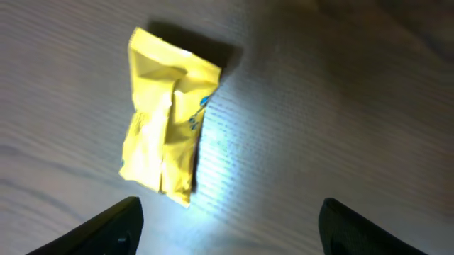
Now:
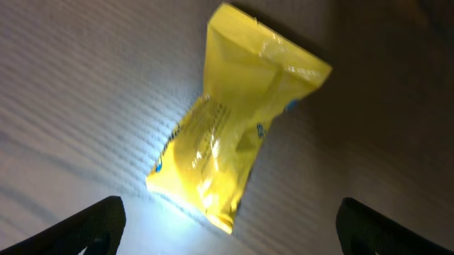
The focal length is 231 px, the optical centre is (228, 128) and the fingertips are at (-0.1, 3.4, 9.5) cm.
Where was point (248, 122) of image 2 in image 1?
[170, 120]
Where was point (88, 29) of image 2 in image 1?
[49, 62]
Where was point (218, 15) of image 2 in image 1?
[135, 38]
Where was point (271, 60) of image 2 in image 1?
[177, 67]
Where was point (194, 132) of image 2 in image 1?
[135, 133]
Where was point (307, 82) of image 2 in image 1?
[207, 81]
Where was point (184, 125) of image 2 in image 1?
[130, 128]
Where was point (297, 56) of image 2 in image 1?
[194, 61]
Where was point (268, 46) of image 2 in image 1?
[171, 57]
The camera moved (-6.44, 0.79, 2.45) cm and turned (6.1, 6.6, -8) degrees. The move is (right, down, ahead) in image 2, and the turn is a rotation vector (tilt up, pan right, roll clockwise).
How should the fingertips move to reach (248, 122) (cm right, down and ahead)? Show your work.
In image 1: (170, 120)
Lens distortion: small
With the camera's turn undone = (170, 120) rotated by (-6.1, -6.6, 8) degrees = (141, 135)
Parallax in x = 141 - 248 = -107 px
Pixels from centre = 141 - 228 = -87 px
Depth = (focal length * move right - pixels from centre * move ahead) / parallax = (231 * (-6.44) - (-87) * 2.45) / (-107) = (-1487.64 - (-213.15)) / (-107) = -1274.49 / (-107) = 11.9 cm
Right of the camera = (x - centre x) * depth / focal length = (248 - 228) * 11.9 / 231 = 1.0 cm
Down from the camera = (y - centre y) * depth / focal length = (122 - 128) * 11.9 / 231 = -0.3 cm
From the fingertips = (right, down, depth) - fingertips = (1.0, -0.3, 11.9) - (-0.1, 3.4, 9.5) = (1.1, -3.7, 2.4) cm
Would closing now pinch that exact spot? no
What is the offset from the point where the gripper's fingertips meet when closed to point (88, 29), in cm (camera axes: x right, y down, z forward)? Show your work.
In image 1: (49, 62)
Lens distortion: small
With the camera's turn undone = (49, 62) rotated by (-6.1, -6.6, 8) degrees = (19, 55)
Parallax in x = 19 - 88 = -69 px
Pixels from centre = 19 - 228 = -209 px
Depth = (focal length * move right - pixels from centre * move ahead) / parallax = (231 * (-6.44) - (-209) * 2.45) / (-69) = (-1487.64 - (-512.05)) / (-69) = -975.59 / (-69) = 14.1 cm
Right of the camera: about -8.7 cm
Down from the camera: about -6.2 cm
From the fingertips = (right, down, depth) - fingertips = (-8.7, -6.2, 14.1) - (-0.1, 3.4, 9.5) = (-8.6, -9.6, 4.6) cm
Would closing now pinch that exact spot? no
